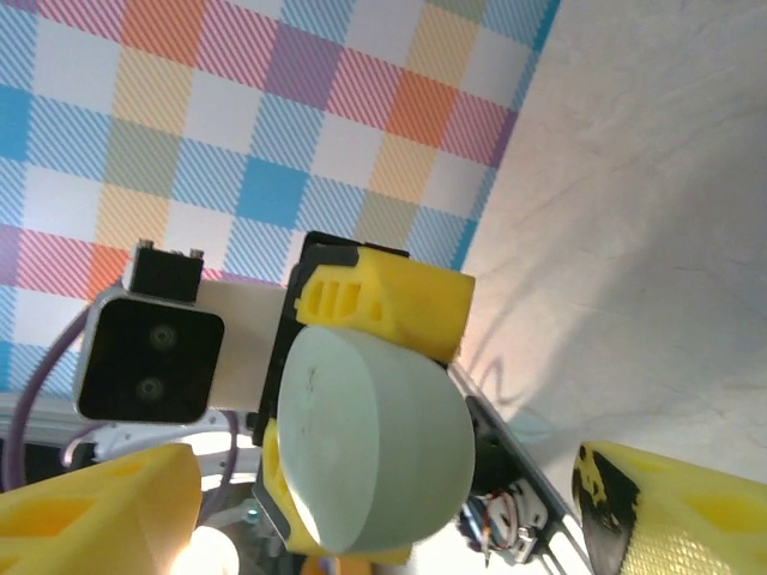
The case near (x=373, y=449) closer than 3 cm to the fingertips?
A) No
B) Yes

B)

